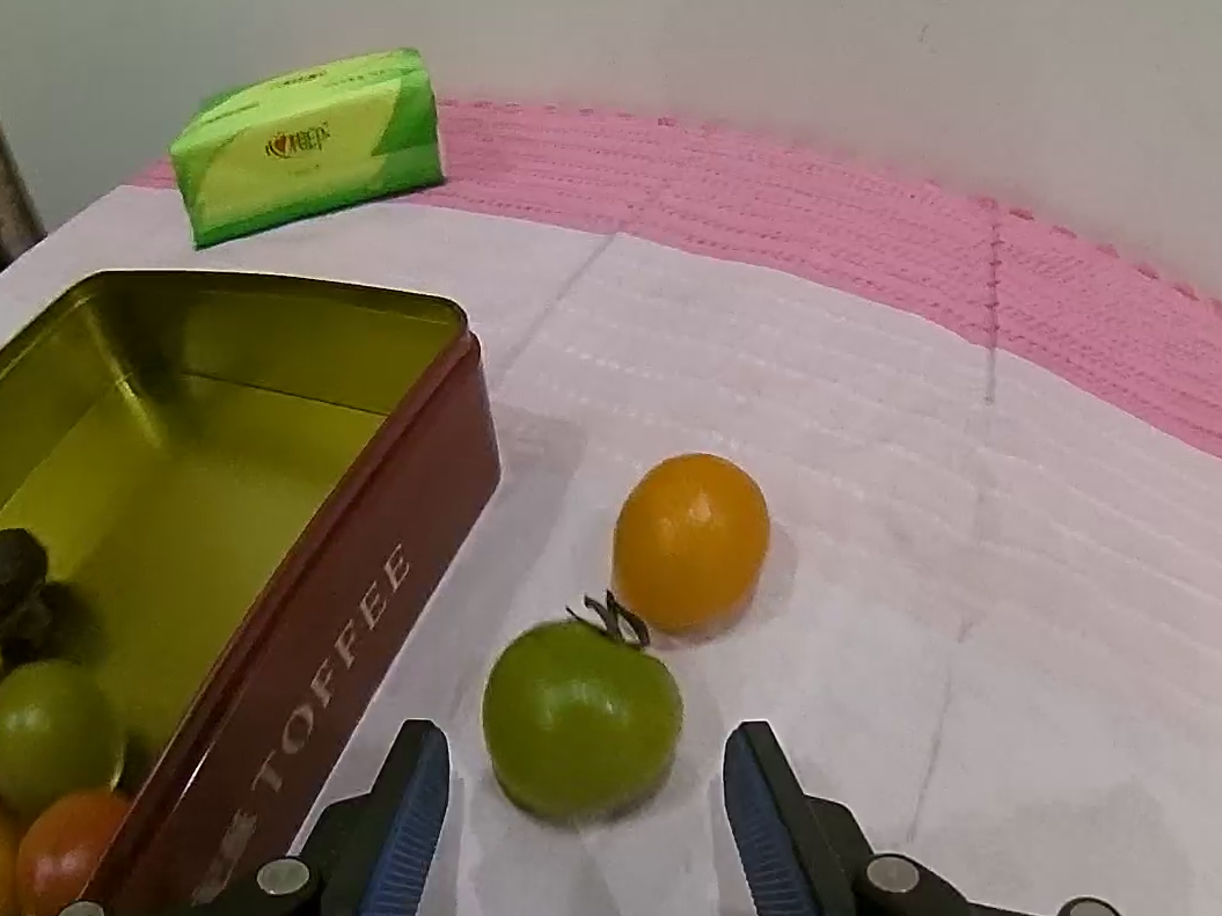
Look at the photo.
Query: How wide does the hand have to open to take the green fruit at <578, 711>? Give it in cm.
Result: Approx. 3.6 centimetres.
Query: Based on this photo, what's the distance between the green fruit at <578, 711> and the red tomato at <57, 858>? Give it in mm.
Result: Approx. 107 millimetres.
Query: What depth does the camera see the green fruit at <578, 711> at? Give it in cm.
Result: Approx. 12.0 centimetres.
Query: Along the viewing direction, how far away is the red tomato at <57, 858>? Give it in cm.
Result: Approx. 10.0 centimetres.
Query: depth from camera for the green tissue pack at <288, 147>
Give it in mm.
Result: Approx. 276 millimetres.
